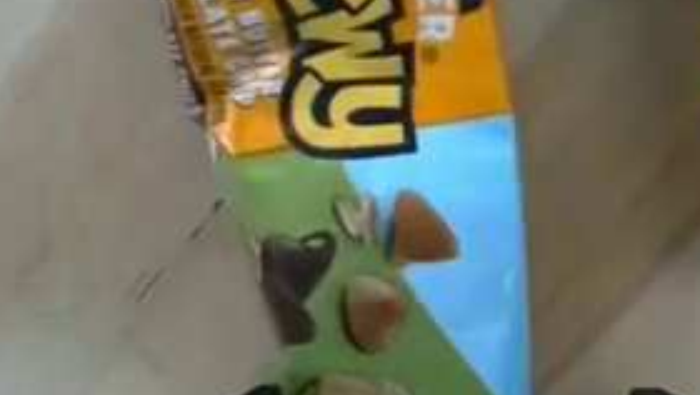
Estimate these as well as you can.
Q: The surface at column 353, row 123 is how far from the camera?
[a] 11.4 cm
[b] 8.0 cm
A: b
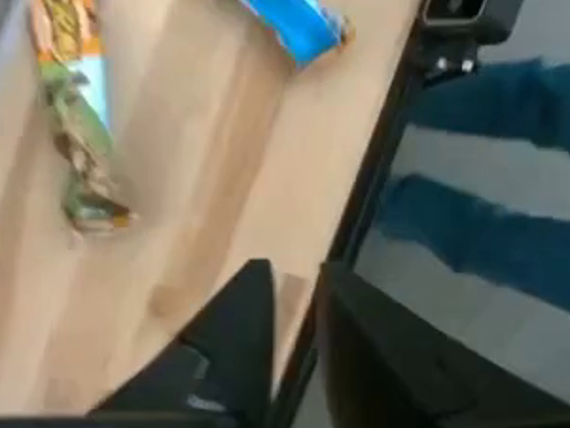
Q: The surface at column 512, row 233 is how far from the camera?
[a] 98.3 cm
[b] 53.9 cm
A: a
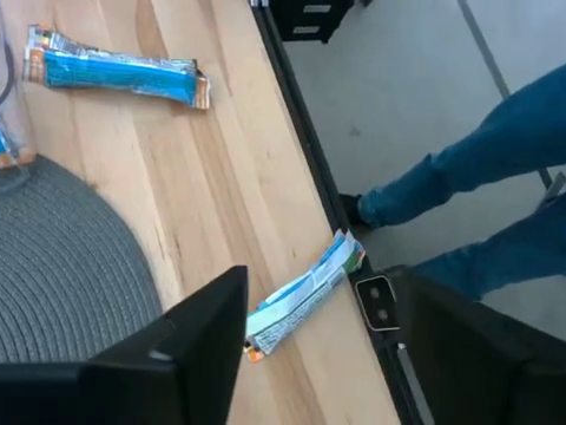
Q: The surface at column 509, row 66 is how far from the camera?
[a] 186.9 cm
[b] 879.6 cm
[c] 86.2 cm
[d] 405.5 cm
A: a
